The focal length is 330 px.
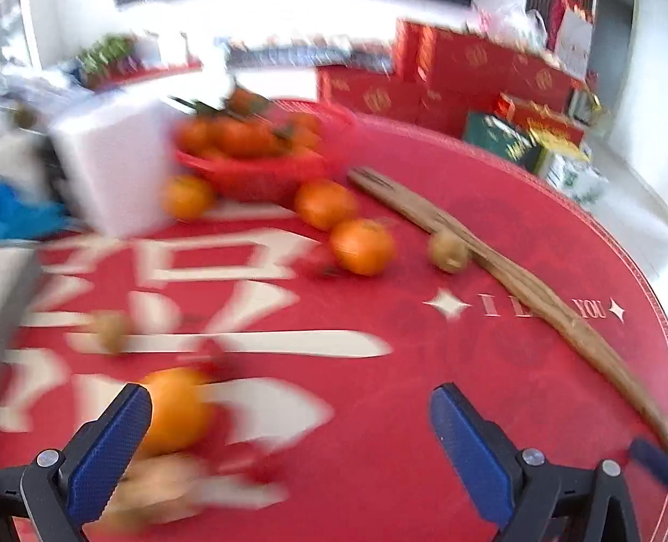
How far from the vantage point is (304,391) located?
0.507 ft

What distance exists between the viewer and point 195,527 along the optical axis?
10.0 cm

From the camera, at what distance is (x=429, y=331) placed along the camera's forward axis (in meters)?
0.187

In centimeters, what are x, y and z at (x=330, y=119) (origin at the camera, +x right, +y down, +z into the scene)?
(0.0, -15.1, 30.6)

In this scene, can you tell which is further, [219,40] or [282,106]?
[219,40]

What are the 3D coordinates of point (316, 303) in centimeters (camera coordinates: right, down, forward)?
(-1.0, 1.9, 19.3)

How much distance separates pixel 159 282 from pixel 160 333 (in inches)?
1.62

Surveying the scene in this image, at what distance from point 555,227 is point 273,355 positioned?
30.6 centimetres

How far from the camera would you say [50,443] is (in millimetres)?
108

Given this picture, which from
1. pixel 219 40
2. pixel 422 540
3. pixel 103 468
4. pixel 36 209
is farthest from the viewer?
pixel 219 40

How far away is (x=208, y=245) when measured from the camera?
0.720ft

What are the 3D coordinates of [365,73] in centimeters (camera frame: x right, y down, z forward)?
(15.8, -83.6, 122.6)

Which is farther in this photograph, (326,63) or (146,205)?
(326,63)

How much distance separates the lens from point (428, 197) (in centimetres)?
28.7

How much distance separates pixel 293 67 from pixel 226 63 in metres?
0.298

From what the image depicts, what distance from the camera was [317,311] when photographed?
18.9 centimetres

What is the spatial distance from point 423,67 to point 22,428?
1525 mm

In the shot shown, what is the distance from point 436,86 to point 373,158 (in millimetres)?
1129

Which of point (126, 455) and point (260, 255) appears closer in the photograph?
point (126, 455)

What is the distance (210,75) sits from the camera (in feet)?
4.052

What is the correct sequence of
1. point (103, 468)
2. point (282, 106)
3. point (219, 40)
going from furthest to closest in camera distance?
1. point (219, 40)
2. point (282, 106)
3. point (103, 468)

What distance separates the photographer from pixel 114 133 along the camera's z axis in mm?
169

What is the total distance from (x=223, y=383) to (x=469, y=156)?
0.370m
